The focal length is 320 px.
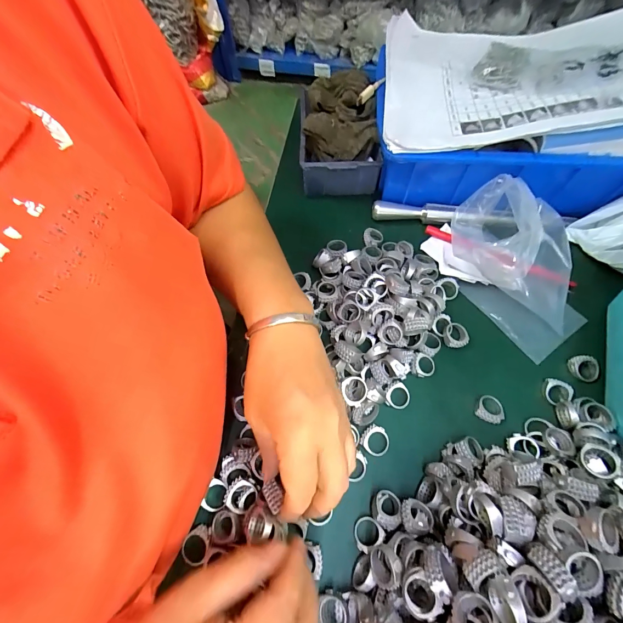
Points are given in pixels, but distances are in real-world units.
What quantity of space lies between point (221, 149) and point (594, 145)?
344mm

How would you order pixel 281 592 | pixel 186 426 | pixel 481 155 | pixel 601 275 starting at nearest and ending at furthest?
1. pixel 281 592
2. pixel 186 426
3. pixel 481 155
4. pixel 601 275

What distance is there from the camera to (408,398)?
0.295 metres

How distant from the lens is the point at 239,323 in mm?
303

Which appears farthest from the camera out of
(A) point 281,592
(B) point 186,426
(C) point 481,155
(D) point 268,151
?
(D) point 268,151

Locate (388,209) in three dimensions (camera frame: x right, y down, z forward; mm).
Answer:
(90, -119, 375)

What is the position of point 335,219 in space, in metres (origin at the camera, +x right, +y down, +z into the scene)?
(0.029, -0.112, 0.389)

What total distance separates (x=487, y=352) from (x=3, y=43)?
1.236 feet

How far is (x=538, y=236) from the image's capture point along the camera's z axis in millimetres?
289

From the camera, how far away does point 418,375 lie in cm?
30.4

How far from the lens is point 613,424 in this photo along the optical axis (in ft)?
0.866

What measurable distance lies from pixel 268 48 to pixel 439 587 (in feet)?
8.317

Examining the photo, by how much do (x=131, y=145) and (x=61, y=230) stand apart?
0.059 metres

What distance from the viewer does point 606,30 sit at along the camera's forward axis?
1.144 feet

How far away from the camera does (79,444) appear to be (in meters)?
0.155

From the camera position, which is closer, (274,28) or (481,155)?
(481,155)

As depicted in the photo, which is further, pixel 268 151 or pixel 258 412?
pixel 268 151

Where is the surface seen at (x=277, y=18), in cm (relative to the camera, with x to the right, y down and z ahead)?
(-21.3, -184.7, 202.1)

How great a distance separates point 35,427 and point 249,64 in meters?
2.434

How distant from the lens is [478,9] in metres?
1.380

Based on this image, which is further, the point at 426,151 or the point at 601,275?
the point at 601,275

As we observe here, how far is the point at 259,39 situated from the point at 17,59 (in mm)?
2427

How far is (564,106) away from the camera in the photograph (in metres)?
0.297
